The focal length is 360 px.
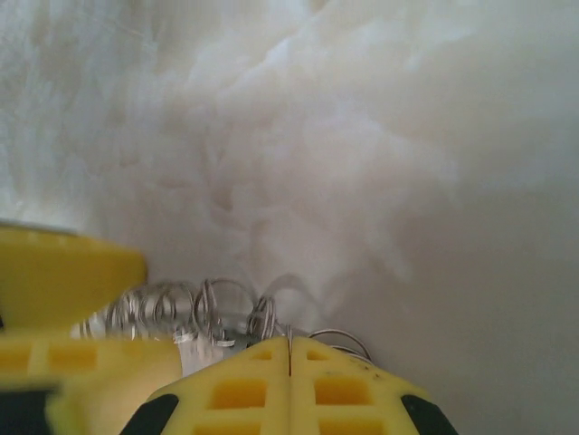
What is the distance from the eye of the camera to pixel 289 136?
121mm

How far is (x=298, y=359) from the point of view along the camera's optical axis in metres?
0.077

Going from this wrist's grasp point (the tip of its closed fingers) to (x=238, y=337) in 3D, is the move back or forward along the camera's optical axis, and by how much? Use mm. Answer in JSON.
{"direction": "forward", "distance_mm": 35}

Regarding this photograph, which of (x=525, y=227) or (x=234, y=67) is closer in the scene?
(x=525, y=227)

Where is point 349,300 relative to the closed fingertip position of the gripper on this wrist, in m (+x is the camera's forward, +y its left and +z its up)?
(0.011, -0.017, 0.012)

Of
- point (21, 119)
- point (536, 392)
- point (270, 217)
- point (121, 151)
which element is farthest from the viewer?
point (21, 119)

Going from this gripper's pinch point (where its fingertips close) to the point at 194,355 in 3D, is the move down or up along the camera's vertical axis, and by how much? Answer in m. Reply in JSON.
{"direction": "down", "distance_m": 0.018}

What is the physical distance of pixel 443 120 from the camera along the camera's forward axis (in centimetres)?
9.2

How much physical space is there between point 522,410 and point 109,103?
0.723 ft

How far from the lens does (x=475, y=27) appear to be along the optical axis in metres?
0.089

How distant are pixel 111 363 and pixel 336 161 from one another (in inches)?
3.20

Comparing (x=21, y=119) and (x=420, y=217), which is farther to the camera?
(x=21, y=119)

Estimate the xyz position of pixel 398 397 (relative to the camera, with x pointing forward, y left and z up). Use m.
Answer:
(0.063, -0.019, -0.031)

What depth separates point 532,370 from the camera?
0.078m

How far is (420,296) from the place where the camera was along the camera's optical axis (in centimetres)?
9.3

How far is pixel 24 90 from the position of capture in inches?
10.88

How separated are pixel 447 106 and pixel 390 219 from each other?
33mm

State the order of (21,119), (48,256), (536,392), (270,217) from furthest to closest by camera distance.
(21,119), (48,256), (270,217), (536,392)

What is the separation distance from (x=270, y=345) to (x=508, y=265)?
0.059 metres

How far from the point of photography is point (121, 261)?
0.158 meters

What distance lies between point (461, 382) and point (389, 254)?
0.036 m

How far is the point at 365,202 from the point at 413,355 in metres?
0.043

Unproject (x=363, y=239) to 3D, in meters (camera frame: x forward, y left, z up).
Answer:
(0.103, -0.021, -0.005)

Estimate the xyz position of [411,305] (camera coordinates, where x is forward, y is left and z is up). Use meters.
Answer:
(0.094, -0.032, -0.022)

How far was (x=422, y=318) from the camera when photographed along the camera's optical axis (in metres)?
0.092

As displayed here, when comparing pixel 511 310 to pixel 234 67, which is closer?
pixel 511 310

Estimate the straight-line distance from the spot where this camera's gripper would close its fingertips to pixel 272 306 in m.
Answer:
0.029
